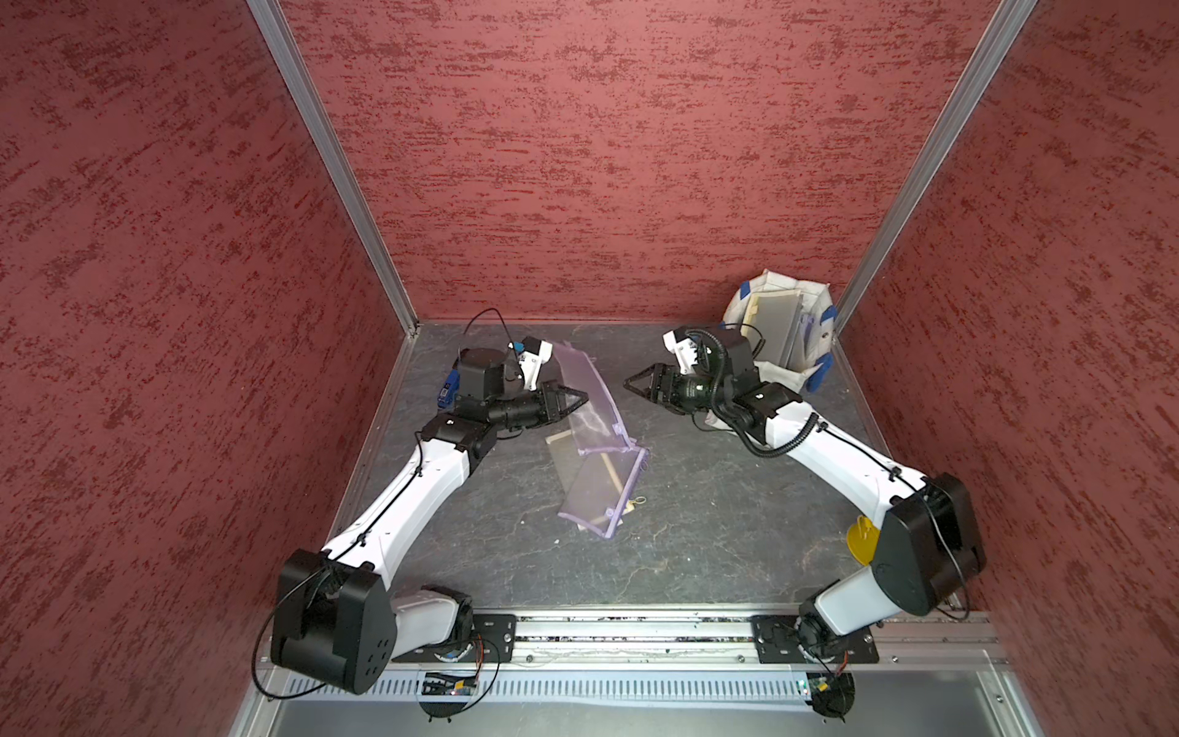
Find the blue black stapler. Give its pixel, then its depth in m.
(450, 390), 1.046 m
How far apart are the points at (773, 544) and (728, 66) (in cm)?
88.1
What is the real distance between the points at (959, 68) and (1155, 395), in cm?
61.6
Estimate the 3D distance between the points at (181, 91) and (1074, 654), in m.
1.46
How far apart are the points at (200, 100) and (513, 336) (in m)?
0.73
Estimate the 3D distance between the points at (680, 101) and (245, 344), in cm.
84.5
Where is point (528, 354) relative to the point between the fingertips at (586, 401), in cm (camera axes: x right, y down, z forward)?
-9.3, -8.0, -4.9
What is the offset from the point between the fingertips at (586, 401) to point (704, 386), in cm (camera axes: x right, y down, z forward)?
19.2, -2.8, -5.1
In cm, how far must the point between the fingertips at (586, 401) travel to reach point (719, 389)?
23.2
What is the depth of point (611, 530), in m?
0.86
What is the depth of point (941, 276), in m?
0.89
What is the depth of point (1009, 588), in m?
0.74
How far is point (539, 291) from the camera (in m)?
1.18
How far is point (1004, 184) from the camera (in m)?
0.75
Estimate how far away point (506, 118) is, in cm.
84.4
